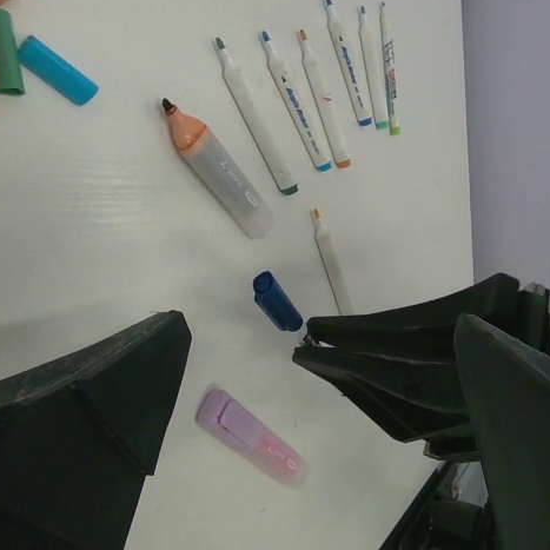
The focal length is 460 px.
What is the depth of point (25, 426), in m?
0.074
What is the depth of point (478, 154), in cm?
76.3
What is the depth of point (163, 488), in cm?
25.2
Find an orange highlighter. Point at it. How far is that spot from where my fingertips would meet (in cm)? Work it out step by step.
Where the fingertips would meet: pixel (319, 321), depth ≈ 15.0 cm
Orange highlighter: pixel (212, 164), depth ≈ 26.5 cm
Forward = object depth − fingertip depth = 26.5 − 15.0 = 11.5 cm
Right of the fingertips ≈ -6.5 cm
Down from the fingertips ≈ -7.8 cm
Total distance = √(forward² + right² + down²) = √(11.5² + (-6.5)² + (-7.8)²) = 15.3 cm
